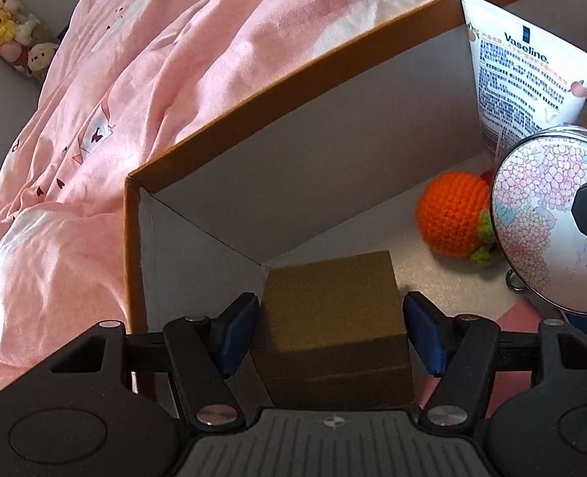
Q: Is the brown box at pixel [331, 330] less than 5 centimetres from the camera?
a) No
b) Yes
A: a) No
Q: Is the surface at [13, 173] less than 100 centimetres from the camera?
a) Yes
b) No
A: a) Yes
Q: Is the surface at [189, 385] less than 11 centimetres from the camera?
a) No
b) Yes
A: b) Yes
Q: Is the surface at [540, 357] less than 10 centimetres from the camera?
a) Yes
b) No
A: a) Yes
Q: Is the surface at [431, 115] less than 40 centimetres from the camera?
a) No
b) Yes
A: b) Yes
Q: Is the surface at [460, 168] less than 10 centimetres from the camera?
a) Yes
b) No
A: b) No
